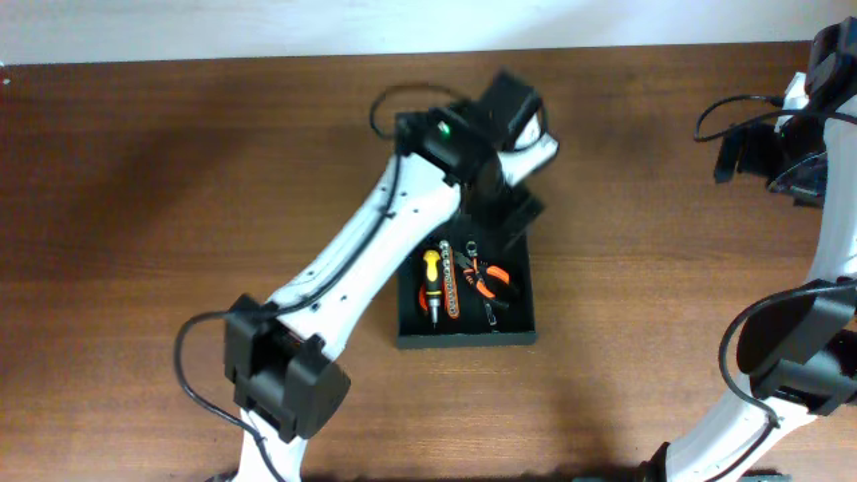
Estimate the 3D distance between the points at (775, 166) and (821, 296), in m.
0.281
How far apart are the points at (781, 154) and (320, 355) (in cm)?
54.3
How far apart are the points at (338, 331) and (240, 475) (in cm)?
27.6
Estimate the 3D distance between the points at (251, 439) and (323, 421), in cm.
9.9
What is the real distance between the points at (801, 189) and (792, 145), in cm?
7.3
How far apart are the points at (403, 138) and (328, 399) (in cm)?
22.6
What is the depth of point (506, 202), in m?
0.690
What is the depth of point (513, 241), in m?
0.701
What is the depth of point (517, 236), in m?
0.701
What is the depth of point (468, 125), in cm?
53.1
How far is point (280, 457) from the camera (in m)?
0.563
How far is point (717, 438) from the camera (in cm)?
60.1
